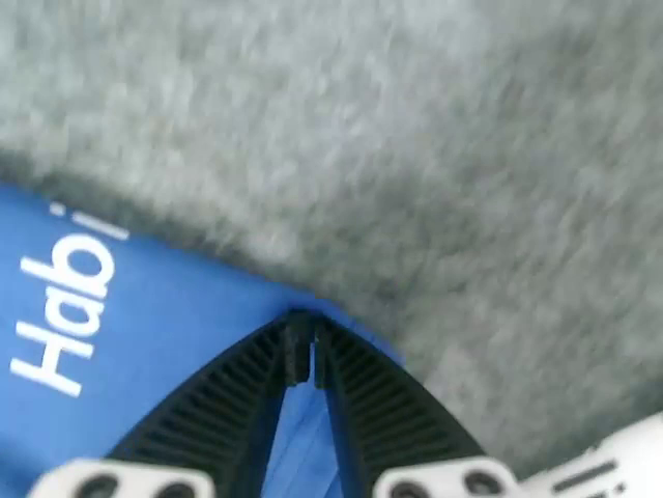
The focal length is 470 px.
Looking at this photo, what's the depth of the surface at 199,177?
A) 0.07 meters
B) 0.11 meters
B

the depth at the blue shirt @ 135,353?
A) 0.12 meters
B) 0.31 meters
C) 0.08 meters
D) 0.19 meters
A

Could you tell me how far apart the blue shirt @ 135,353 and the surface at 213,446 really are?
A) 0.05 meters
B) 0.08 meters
A

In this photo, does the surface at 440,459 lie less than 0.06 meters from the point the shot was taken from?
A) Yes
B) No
B

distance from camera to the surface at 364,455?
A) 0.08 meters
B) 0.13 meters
A

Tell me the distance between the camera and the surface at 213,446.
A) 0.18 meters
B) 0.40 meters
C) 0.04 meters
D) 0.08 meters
D

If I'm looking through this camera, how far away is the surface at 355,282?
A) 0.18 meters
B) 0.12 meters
B

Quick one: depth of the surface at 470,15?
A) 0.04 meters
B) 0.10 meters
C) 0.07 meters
B

